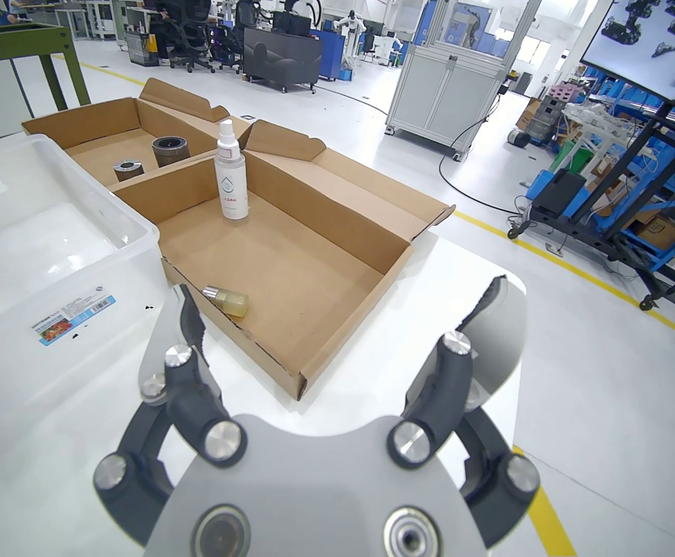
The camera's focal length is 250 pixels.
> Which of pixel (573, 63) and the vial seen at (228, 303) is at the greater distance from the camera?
pixel (573, 63)
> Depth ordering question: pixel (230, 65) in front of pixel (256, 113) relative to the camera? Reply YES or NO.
NO
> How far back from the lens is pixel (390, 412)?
25.2 centimetres
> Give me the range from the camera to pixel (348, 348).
29.1 centimetres
